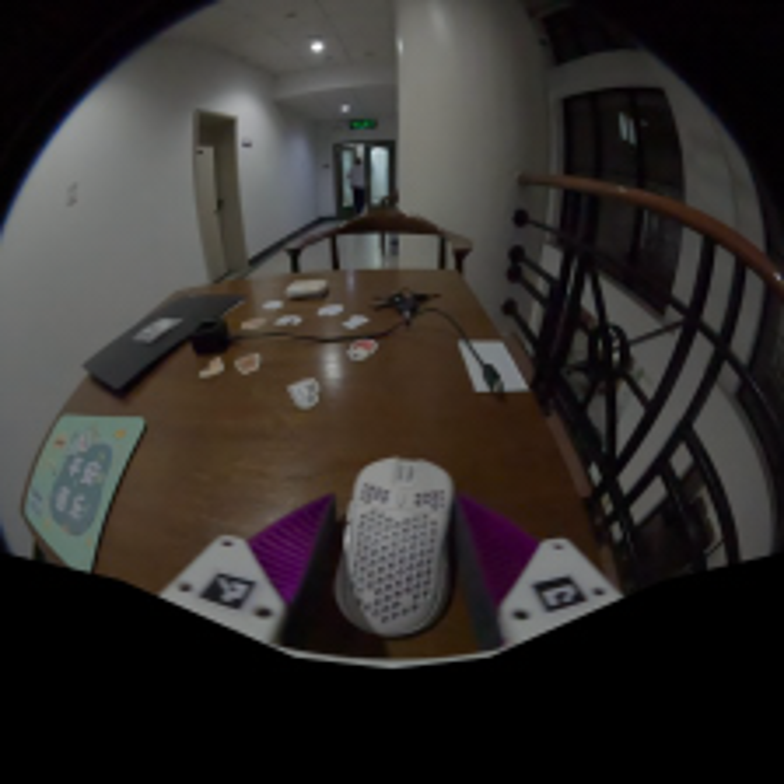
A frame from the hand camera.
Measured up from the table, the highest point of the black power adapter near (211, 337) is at 0.032 m.
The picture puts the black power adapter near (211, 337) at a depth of 0.356 m.
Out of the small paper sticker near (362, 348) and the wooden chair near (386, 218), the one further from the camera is the wooden chair.
